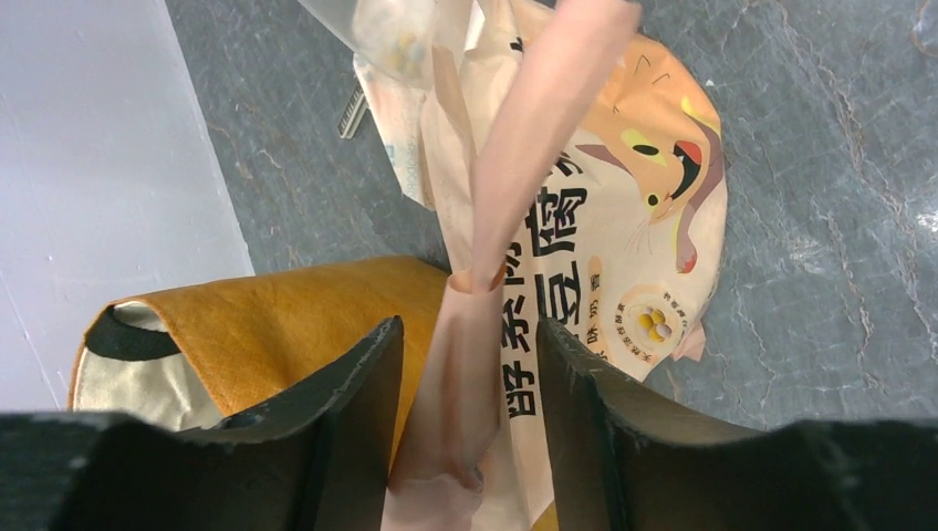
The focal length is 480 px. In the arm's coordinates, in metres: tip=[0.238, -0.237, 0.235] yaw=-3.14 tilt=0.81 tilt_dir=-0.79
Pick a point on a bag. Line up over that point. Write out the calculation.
Bag: at (614, 242)
Where the gripper would land: (521, 295)
Error right in the image ≈ 0.013 m
Error up in the image ≈ 0.009 m
Image right, in the arm's axes = (cos(yaw), sin(yaw)) = (cos(-3.14), sin(-3.14)) = (-1.000, -0.002)
Image up, in the arm's axes = (-sin(yaw), cos(yaw)) = (0.002, -1.000)
Move = error right × image right + error up × image up = 0.013 × (-1.000, -0.002) + 0.009 × (0.002, -1.000) = (-0.013, -0.009) m
Target = tip + move = (0.238, -0.237) + (-0.013, -0.009) = (0.225, -0.246) m
Length of the move = √((-0.013)² + (-0.009)²) = 0.016 m
Lined up before moving (within 0.02 m)? 0.016 < 0.02, so yes
